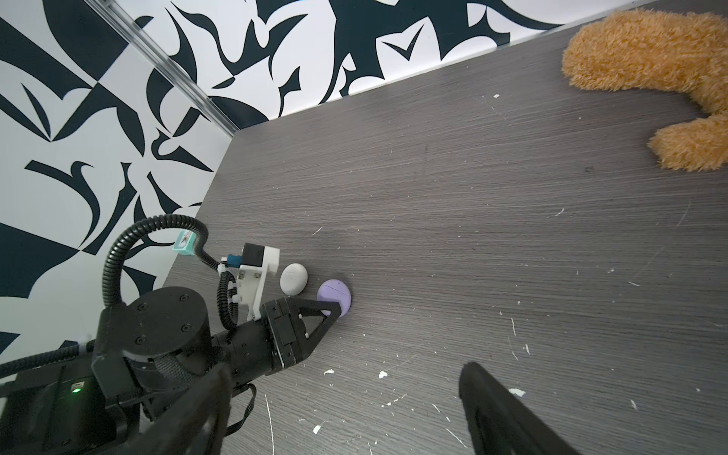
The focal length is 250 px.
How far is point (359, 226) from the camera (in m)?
0.419
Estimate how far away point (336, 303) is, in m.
0.339
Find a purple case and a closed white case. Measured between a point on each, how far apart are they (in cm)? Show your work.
Purple case: at (336, 295), depth ≈ 35.0 cm
Closed white case: at (294, 279), depth ≈ 41.1 cm
Offset in the image plane ≈ 7.1 cm
Depth offset = 41.1 − 35.0 = 6.1 cm
Straight-line distance = √(offset in the image plane² + depth offset²) = √(7.1² + 6.1²) = 9.4 cm
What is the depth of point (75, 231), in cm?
54.8
